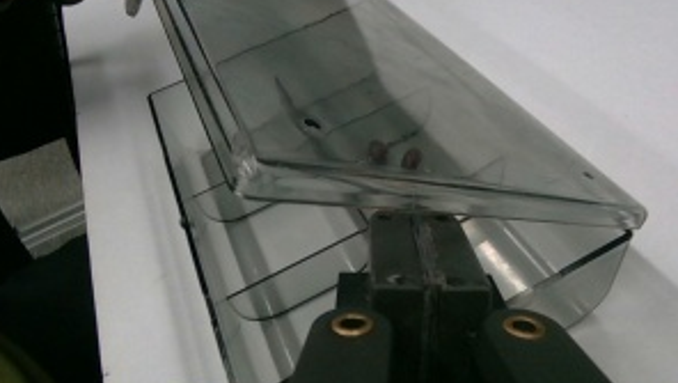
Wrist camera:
What's the depth of the surface at column 230, row 290 in this frame, in inches? Just the number.
8.4
What's the distance to the surface at column 104, row 262 from the camera position, in inches? Just the number.
9.5
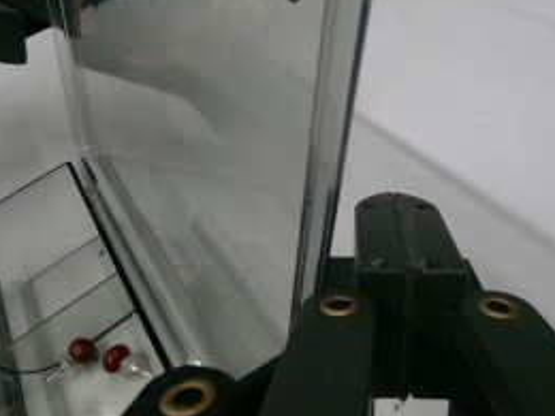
What's the depth of the surface at column 393, row 331 in this frame, in inches? Just the number.
2.8
What's the distance to the surface at column 398, row 158 from the camera position, in inches? Just the number.
8.9
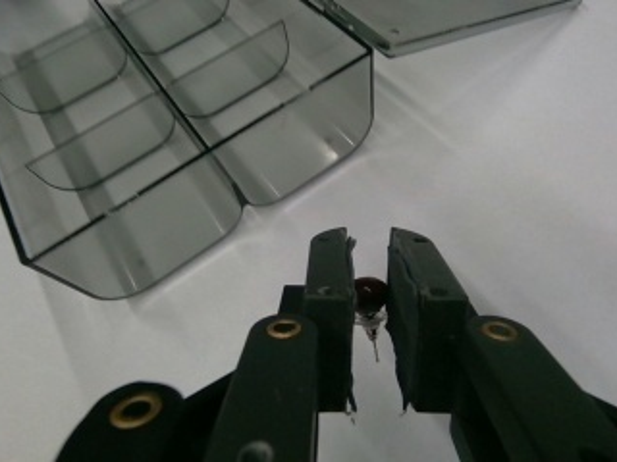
What's the depth of the surface at column 569, row 351 in this frame, in inches? Just the number.
4.9
What's the distance to the surface at column 284, row 255 from the camera position, in inches? Just the number.
6.1
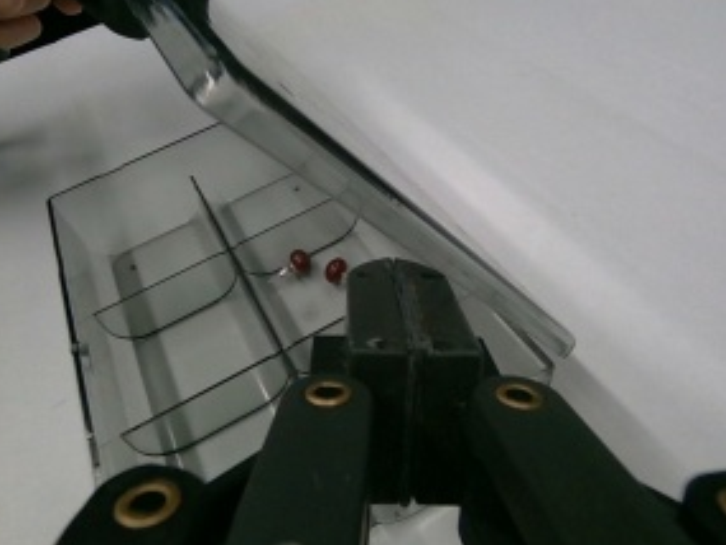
What's the depth of the surface at column 314, row 253 in this frame, in inches? Just the number.
9.8
What's the distance to the surface at column 215, row 413 from the camera position, in inches? Just the number.
7.6
